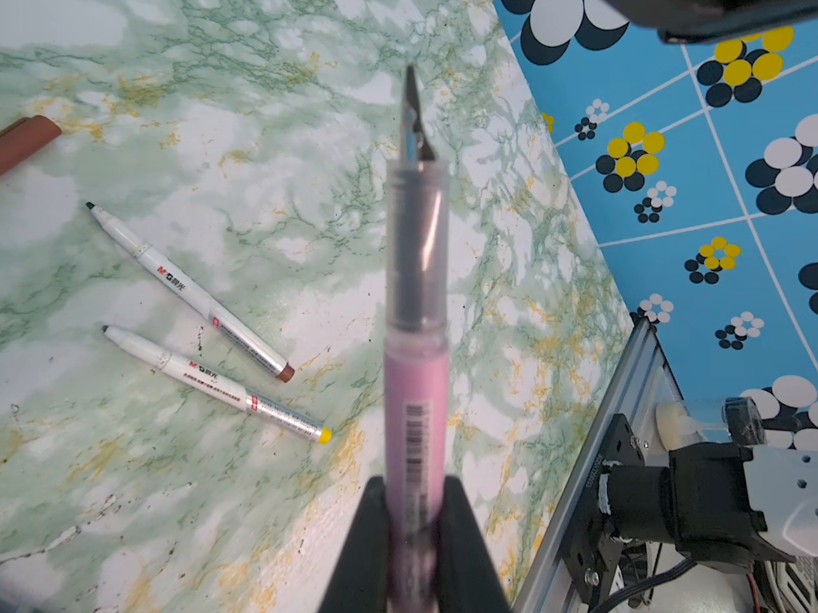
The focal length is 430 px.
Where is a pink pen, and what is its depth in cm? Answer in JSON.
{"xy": [416, 375], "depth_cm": 7.1}
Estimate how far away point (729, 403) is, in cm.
53.5
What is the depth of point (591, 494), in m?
0.425
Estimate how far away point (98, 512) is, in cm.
18.2
